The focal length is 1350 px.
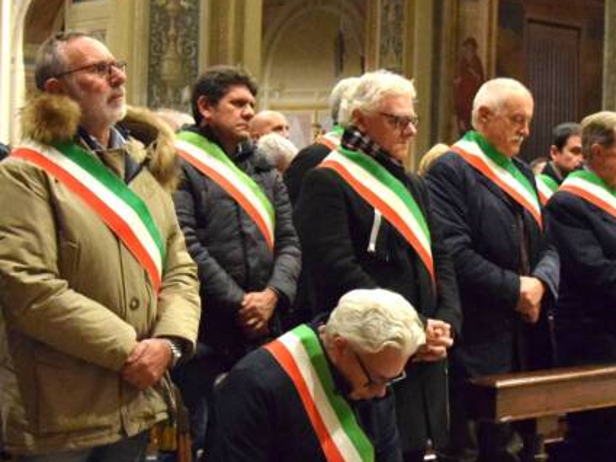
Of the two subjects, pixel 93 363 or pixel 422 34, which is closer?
pixel 93 363

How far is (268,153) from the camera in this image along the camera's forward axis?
5.50 meters

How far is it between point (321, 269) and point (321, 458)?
34.7 inches

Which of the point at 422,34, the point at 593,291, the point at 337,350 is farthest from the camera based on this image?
the point at 422,34

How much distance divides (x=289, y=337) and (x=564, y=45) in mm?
15029

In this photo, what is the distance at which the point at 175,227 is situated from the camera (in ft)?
12.3

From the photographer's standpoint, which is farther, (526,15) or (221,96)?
(526,15)

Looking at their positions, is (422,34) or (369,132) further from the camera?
(422,34)

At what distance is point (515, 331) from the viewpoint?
4863 millimetres

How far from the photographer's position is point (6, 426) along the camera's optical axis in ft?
11.0

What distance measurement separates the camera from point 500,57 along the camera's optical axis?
55.1ft

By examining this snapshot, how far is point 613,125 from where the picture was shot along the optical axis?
16.5 ft

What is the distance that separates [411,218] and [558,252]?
3.39 feet

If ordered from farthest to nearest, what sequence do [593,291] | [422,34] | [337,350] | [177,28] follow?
1. [422,34]
2. [177,28]
3. [593,291]
4. [337,350]

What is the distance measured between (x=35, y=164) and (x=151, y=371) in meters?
0.58

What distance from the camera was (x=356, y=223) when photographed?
4150 mm

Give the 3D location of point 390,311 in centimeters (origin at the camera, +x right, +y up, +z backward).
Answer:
(20, -19, -321)

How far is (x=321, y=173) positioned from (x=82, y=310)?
3.73 ft

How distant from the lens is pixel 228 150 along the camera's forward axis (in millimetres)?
4567

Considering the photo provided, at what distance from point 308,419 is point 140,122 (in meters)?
1.20

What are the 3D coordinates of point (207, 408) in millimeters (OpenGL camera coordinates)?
(-337, -597, -4555)

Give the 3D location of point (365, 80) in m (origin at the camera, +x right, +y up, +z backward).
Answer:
(0.19, 0.48, -4.36)

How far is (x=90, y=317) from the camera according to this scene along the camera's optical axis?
3.30 m
